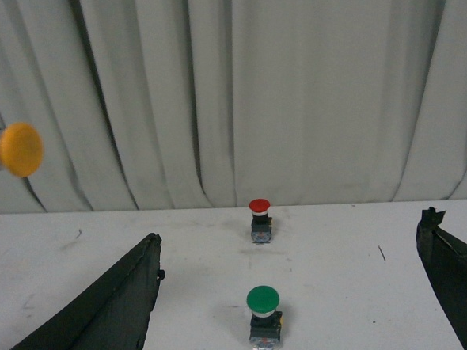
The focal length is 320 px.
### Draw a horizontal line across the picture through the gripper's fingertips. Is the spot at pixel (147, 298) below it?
yes

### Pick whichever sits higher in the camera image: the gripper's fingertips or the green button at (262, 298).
the gripper's fingertips

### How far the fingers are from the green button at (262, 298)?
about 28.6 centimetres

